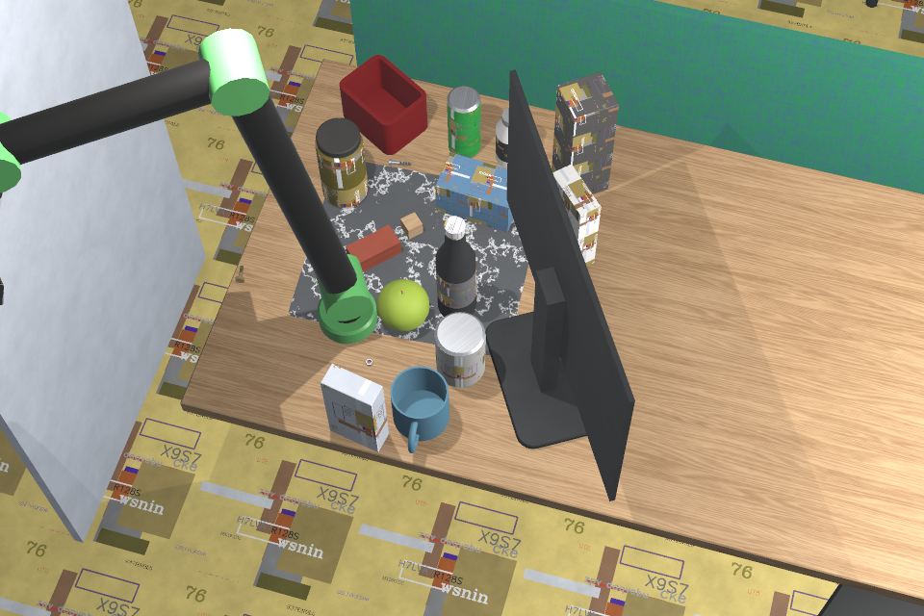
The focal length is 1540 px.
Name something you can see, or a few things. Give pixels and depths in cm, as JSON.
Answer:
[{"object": "box", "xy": [355, 407], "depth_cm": 215.9}, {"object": "bottle", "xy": [455, 270], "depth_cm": 224.5}]

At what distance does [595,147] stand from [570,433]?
1.460ft

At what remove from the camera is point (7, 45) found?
227.1 cm

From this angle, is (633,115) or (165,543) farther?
(165,543)

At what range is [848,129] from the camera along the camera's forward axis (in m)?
2.653

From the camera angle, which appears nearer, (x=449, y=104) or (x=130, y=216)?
(x=449, y=104)

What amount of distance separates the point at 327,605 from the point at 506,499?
1.376ft

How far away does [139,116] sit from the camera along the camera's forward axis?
1.780m

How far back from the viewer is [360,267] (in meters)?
2.298

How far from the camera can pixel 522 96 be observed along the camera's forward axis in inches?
80.75

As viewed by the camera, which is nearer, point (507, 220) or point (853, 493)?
point (853, 493)

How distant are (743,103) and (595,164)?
410 millimetres

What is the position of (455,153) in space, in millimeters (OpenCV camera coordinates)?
(-10, -252, 2508)

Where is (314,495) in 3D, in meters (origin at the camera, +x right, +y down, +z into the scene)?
(-0.302, 0.382, 3.136)

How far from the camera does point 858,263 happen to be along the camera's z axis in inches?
95.07

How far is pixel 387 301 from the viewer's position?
2313 millimetres

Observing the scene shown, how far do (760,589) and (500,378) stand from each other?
0.999m

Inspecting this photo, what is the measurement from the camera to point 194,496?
3.138 metres
